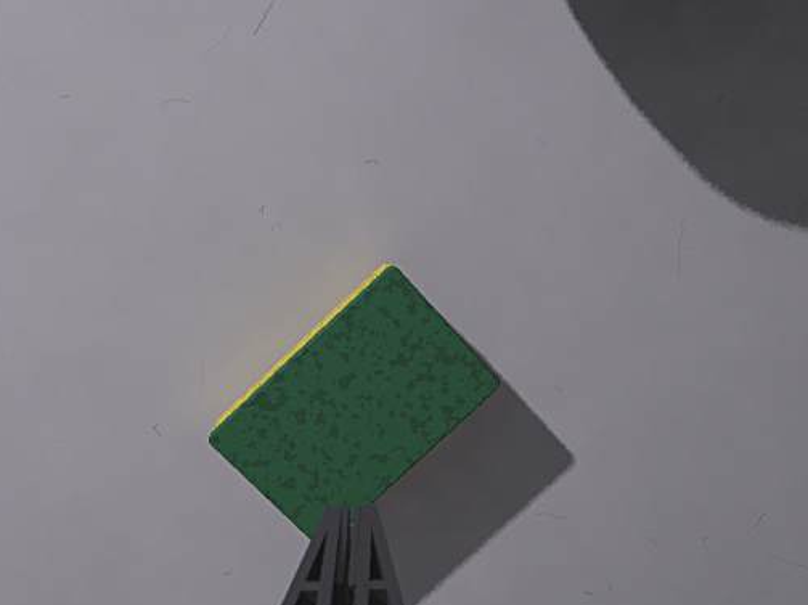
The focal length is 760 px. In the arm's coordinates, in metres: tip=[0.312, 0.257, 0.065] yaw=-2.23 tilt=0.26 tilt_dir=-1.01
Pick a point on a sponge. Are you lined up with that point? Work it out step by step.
Sponge: at (354, 403)
Spot straight below the gripper: (340, 416)
Offset right in the picture ≈ 0.005 m
Offset up in the picture ≈ 0.005 m
Picture right, in the arm's axes = (cos(yaw), sin(yaw)) = (cos(-2.23), sin(-2.23)) = (-0.612, -0.790)
Picture up, in the arm's axes = (-sin(yaw), cos(yaw)) = (0.790, -0.612)
Move = offset right · picture right + offset up · picture up = 0.005 · (-0.612, -0.790) + 0.005 · (0.790, -0.612) = (0.001, -0.007) m
Target = tip + move = (0.312, 0.257) + (0.001, -0.007) = (0.313, 0.250) m
Distance to move = √(0.001² + (-0.007)²) = 0.007 m
Lined up (within 0.02 m)? 0.007 < 0.02, so yes
